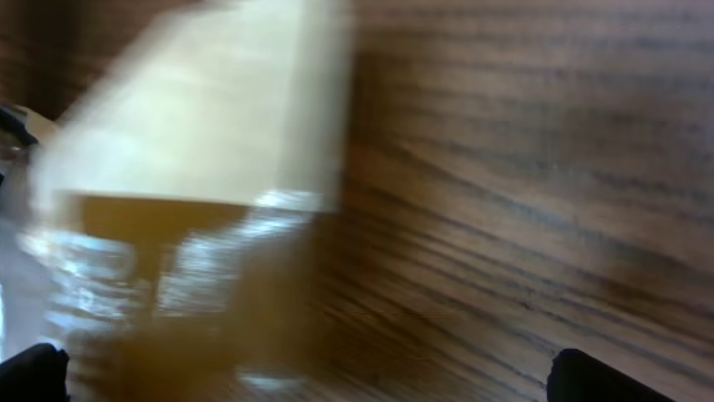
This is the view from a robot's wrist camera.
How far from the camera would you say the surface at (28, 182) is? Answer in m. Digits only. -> 0.183
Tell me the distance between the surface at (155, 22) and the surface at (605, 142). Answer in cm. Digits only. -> 16.2
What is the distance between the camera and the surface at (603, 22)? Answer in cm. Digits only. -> 11.5
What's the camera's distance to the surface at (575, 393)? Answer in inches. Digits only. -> 3.5
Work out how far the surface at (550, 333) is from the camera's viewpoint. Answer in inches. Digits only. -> 5.0
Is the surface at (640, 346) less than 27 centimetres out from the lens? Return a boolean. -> true
